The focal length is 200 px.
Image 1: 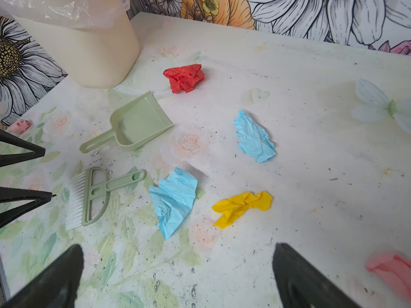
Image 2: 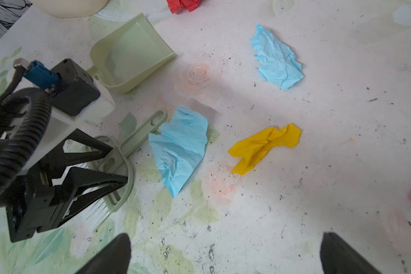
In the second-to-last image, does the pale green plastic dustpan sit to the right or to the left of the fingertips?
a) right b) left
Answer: b
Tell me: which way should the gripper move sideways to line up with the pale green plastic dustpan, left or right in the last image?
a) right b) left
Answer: b
